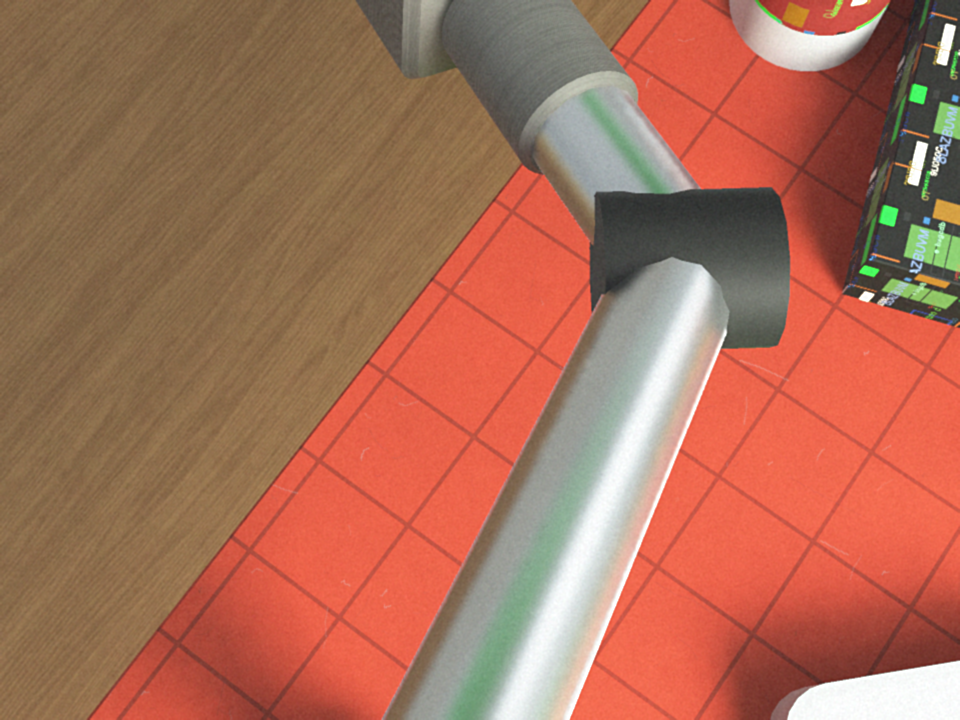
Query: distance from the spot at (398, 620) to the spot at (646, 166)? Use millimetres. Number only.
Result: 330
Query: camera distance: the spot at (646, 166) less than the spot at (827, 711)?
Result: Yes
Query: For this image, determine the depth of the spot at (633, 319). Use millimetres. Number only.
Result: 395
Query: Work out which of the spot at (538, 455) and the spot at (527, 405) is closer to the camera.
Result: spot at (538, 455)
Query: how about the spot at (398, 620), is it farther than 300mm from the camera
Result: Yes
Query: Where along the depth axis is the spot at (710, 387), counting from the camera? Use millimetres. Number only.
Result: 717
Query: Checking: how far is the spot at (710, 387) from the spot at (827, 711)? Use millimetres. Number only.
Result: 179
